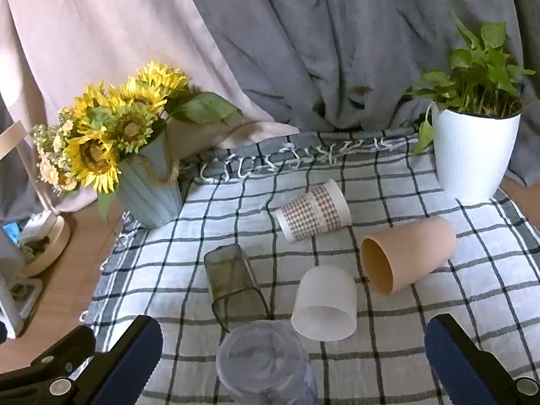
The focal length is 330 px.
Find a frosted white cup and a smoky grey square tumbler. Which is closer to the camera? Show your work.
Frosted white cup: at (326, 304), depth ~ 31.1 cm
Smoky grey square tumbler: at (235, 285), depth ~ 34.5 cm
Depths: 31.1 < 34.5
Closer: frosted white cup
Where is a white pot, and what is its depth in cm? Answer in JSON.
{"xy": [474, 148], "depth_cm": 39.4}
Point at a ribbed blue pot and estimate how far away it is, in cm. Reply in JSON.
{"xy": [150, 193], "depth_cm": 51.6}
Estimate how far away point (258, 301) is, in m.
0.407
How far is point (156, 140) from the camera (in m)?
0.473
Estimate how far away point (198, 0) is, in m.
0.479
